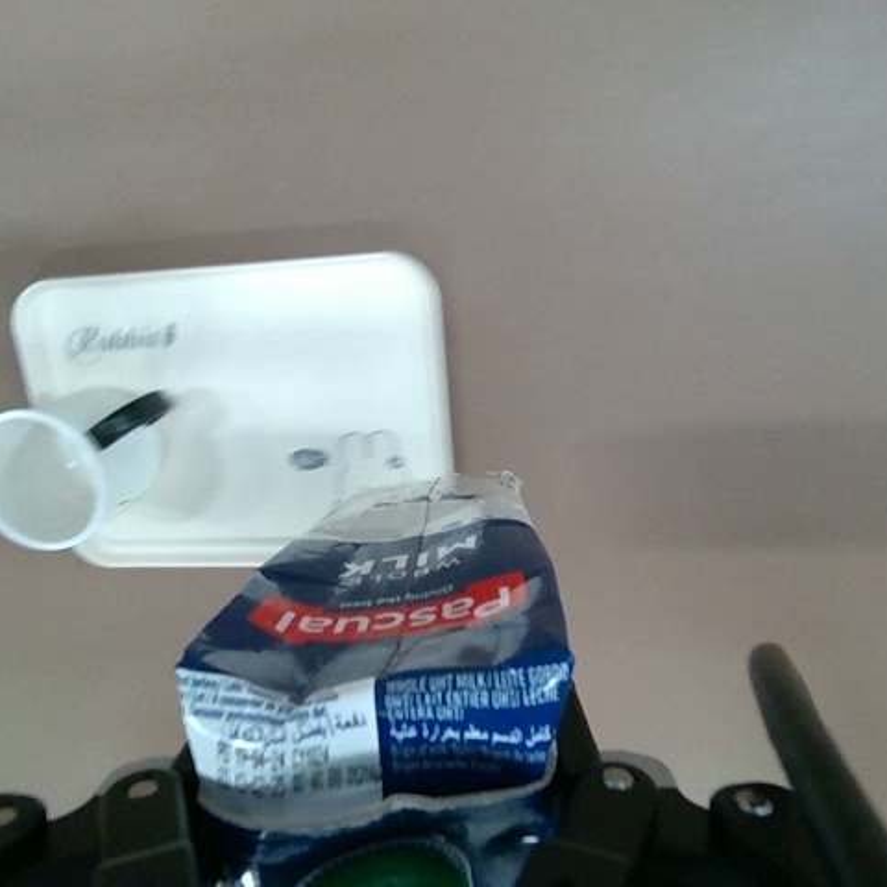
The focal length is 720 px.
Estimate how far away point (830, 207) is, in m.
0.423
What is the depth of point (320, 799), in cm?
10.5
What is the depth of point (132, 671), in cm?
60.3
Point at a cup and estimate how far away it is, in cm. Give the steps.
Pixel: (54, 466)
Opposite edges: (57, 401), (93, 533)
Size in pixels = sqrt((93 - 57)^2 + (533 - 401)^2) = 137 px
True size: about 8.9 cm
Depth = focal length * true size / size in pixels = 720 * 8.9 / 137 = 46.8 cm
